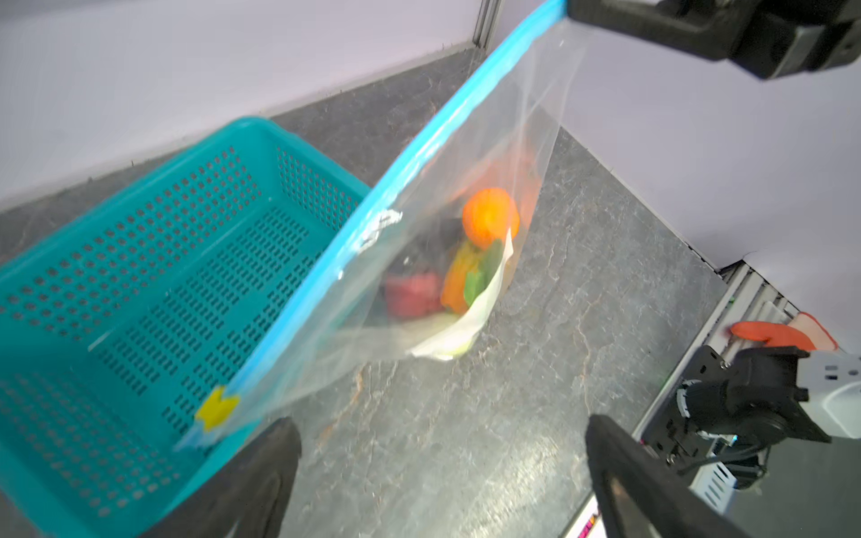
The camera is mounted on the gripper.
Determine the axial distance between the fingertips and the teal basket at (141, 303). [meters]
The teal basket at (141, 303): 0.249 metres.
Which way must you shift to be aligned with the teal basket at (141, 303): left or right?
Looks like left.
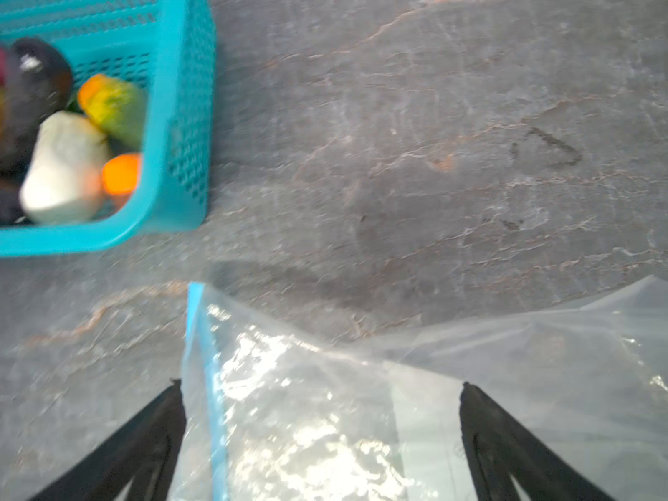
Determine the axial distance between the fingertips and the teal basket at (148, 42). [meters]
The teal basket at (148, 42): 0.282 metres.
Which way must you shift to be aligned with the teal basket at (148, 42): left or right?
Looks like left.
